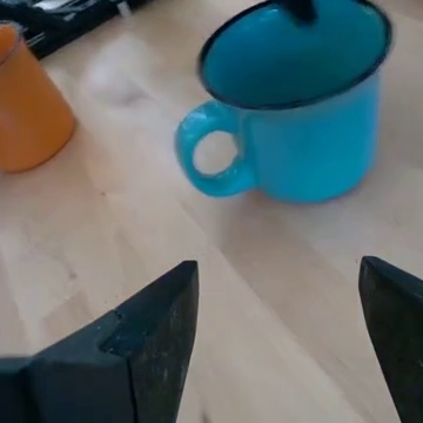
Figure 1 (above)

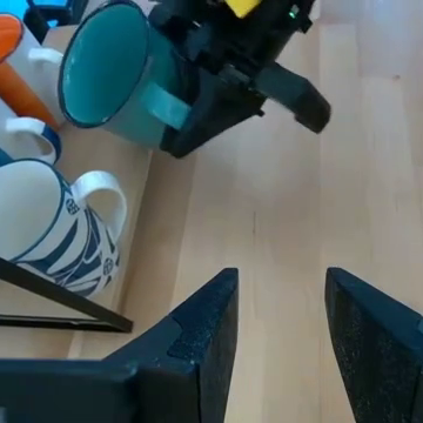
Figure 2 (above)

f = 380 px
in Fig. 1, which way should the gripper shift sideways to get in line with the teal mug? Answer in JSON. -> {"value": "right"}
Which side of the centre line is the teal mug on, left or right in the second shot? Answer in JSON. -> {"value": "left"}
